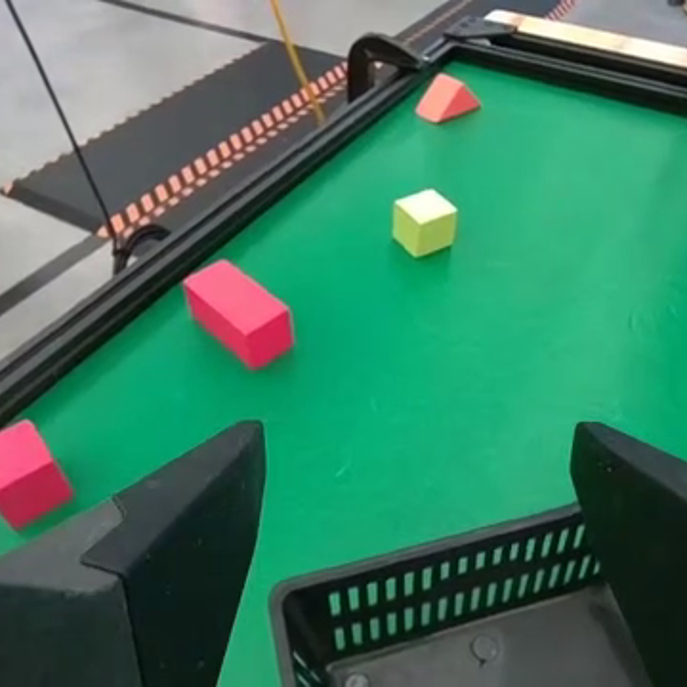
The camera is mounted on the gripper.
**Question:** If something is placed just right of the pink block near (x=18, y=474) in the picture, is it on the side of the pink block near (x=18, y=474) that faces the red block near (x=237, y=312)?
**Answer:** Yes.

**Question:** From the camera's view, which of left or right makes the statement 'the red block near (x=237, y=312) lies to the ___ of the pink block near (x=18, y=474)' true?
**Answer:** Right.

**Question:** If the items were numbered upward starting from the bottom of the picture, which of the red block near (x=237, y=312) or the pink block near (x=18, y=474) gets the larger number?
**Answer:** The red block.

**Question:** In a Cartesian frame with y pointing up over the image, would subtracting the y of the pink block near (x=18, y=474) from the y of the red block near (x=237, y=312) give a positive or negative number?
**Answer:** Positive.

